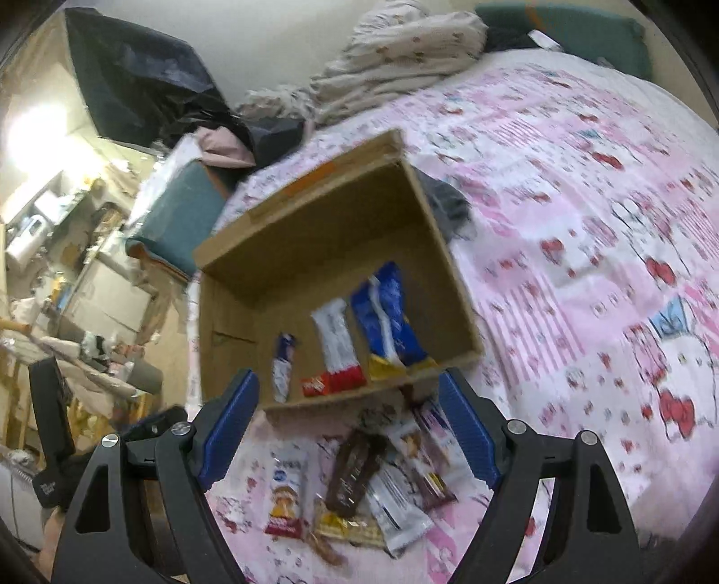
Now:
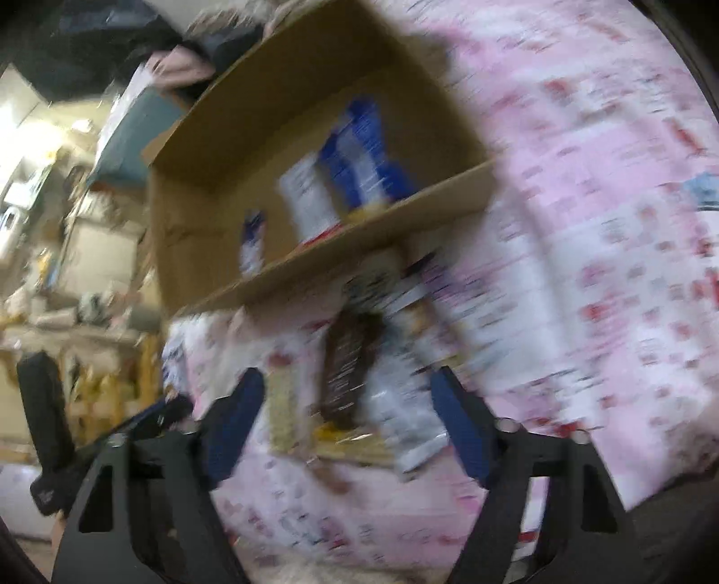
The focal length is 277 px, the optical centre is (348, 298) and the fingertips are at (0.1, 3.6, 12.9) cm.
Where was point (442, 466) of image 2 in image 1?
[422, 547]
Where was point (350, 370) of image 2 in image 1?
[357, 473]
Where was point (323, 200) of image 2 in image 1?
[348, 343]
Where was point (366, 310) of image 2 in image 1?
[375, 432]
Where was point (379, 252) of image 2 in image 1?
[389, 390]
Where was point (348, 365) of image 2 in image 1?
[356, 469]
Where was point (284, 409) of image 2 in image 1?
[295, 494]
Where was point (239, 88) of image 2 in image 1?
[293, 227]
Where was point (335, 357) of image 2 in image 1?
[346, 463]
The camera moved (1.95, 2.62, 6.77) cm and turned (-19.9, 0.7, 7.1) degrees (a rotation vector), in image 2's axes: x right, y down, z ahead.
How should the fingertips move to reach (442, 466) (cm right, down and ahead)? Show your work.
In image 1: (422, 547)
Lens distortion: too large to triangulate
Estimated depth: about 15.7 cm
Right of the camera: about 6.5 cm
Down from the camera: about 11.5 cm
From the fingertips = (right, down, depth) - fingertips = (6.5, 11.5, 15.7) - (0.1, 3.6, 12.9) = (6.4, 7.9, 2.8) cm
Is that point where the fingertips would close? no
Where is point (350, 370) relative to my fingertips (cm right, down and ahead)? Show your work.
In image 1: (357, 473)
Lens distortion: too large to triangulate
Estimated depth: about 19.5 cm
Right of the camera = (x - centre x) * depth / focal length = (350 - 348) * 19.5 / 277 = 0.1 cm
Down from the camera = (y - centre y) * depth / focal length = (370 - 298) * 19.5 / 277 = 5.1 cm
From the fingertips = (right, down, depth) - fingertips = (0.1, 5.1, 19.5) - (0.1, 3.6, 12.9) = (0.0, 1.5, 6.6) cm
Is that point where the fingertips would close? no
